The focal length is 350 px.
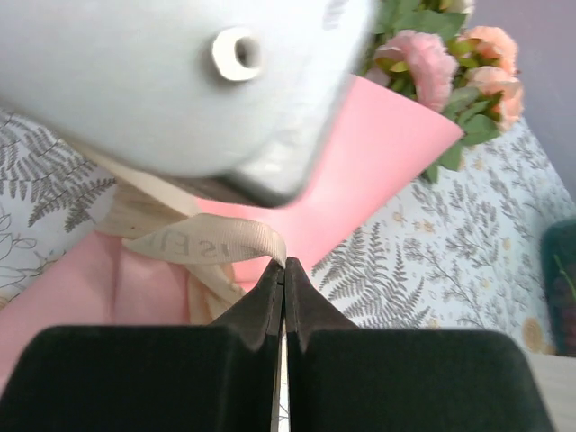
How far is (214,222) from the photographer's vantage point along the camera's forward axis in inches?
6.36

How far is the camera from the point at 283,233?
0.21 m

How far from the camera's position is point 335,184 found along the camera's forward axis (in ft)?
0.76

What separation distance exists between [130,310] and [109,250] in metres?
0.03

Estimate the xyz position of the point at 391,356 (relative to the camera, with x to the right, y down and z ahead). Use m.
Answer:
(0.009, 0.012, 0.032)

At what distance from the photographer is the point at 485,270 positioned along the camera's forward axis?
38.5cm

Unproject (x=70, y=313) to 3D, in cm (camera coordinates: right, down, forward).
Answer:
(-10.3, 4.4, 16.6)

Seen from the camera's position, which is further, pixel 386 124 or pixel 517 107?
pixel 517 107

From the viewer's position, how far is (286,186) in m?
0.04

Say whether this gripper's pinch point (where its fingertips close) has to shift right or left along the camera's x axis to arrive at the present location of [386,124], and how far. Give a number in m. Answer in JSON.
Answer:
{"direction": "right", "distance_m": 0.068}

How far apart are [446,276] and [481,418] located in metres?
0.36

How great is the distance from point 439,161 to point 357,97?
0.19 meters

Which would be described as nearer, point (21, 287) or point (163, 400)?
point (163, 400)

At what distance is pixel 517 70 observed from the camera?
484 millimetres

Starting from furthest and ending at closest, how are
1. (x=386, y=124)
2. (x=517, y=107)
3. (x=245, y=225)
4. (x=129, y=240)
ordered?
(x=517, y=107), (x=386, y=124), (x=129, y=240), (x=245, y=225)

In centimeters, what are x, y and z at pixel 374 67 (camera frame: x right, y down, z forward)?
(7.7, -13.6, 31.2)

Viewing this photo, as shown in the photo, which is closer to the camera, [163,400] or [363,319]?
[163,400]

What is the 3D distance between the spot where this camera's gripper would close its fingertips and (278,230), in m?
0.07

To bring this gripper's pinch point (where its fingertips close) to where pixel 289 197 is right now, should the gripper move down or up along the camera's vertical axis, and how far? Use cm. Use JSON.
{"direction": "up", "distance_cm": 2.2}

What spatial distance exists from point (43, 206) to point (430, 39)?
300mm

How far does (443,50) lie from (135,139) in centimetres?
30.6

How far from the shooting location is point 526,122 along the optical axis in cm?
49.4

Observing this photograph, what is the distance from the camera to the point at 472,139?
0.39 m

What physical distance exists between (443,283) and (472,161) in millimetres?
159

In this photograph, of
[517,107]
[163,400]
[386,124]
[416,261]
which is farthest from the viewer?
[517,107]

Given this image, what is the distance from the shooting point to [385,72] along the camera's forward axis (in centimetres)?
29.8

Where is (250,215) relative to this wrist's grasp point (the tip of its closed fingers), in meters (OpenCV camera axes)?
(-0.020, -0.022, 0.054)
